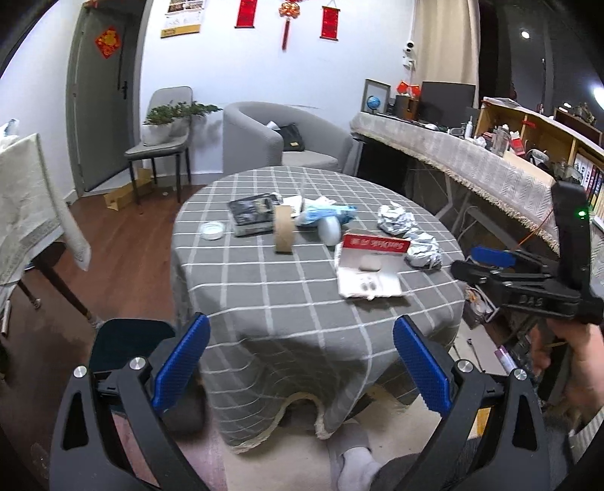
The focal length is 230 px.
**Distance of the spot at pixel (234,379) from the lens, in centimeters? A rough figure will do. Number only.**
22

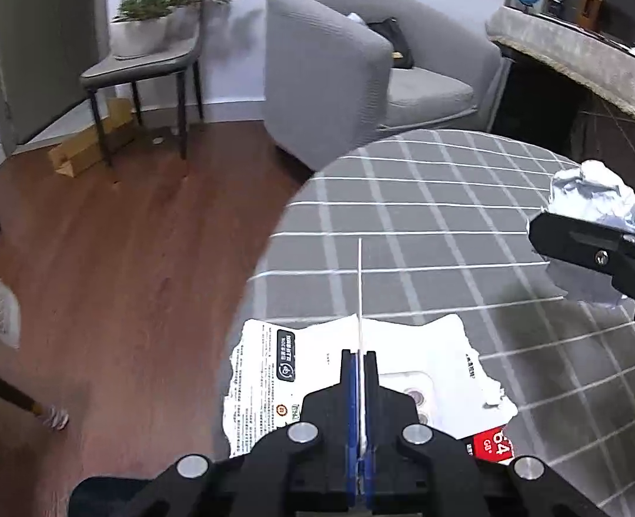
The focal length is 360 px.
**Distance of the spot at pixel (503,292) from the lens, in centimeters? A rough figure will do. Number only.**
20

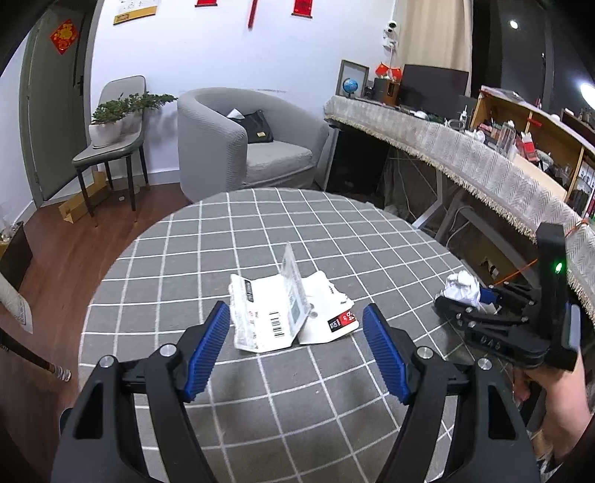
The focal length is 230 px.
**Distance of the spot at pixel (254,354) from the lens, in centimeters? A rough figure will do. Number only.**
16

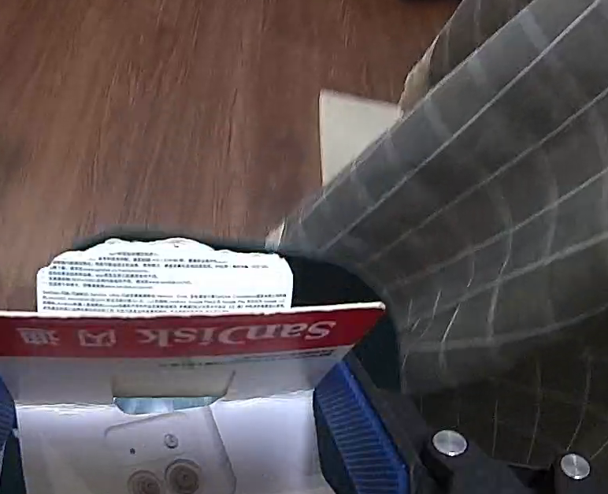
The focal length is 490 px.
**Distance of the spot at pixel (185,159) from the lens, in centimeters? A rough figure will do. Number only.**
65

